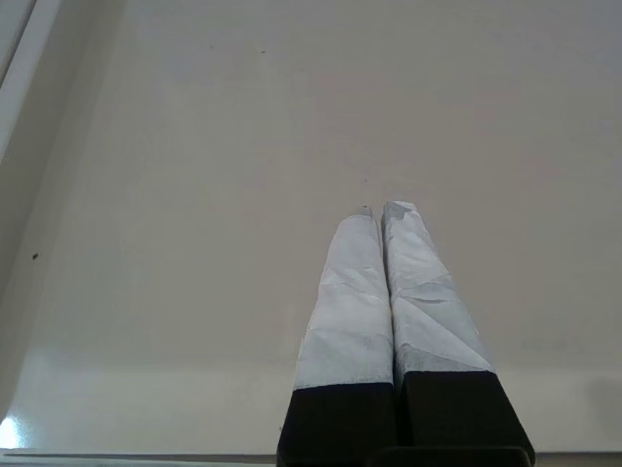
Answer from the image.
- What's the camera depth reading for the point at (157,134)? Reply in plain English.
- Maybe 26.9 cm.
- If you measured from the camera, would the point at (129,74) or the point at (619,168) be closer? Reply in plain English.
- The point at (619,168) is in front.
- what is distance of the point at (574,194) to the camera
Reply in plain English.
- Maybe 22.3 cm.
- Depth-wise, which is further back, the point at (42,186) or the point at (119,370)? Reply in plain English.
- The point at (42,186) sits farther back.
